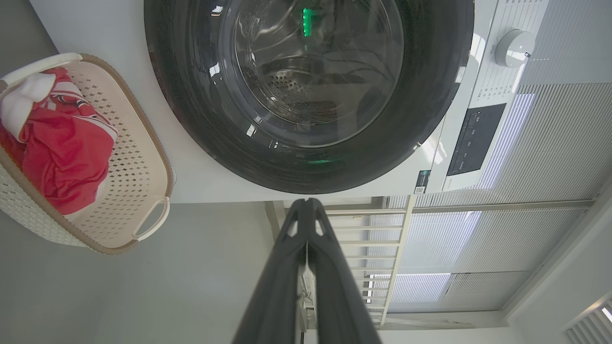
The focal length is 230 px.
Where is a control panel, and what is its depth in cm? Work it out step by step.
Pixel: (473, 138)
Opposite edges: (461, 173), (487, 106)
Apparent size = √((487 − 461)² + (173 − 106)²) = 72 px
Real size ≈ 15.2 cm
Depth = focal length × real size / apparent size = 230 × 15.2 / 72 = 48.6 cm
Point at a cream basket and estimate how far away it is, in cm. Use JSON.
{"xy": [138, 158], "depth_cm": 50.3}
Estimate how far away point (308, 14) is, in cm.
39.2
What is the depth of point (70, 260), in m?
0.432
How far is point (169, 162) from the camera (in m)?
0.526
